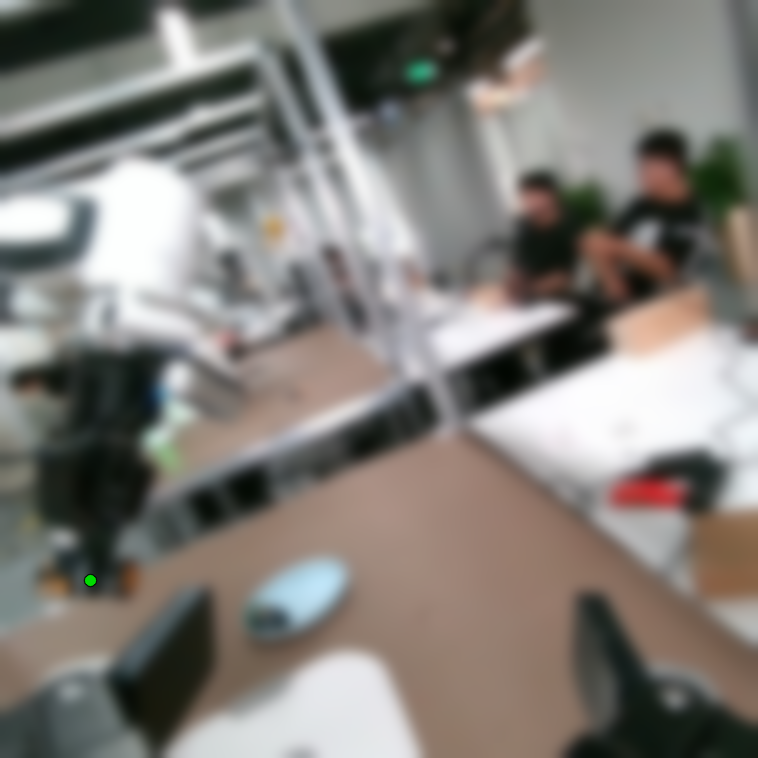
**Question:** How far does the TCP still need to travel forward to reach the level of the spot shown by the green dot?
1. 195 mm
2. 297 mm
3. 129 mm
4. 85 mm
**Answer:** 2

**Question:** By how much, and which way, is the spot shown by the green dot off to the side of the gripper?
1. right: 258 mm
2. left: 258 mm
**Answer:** 2

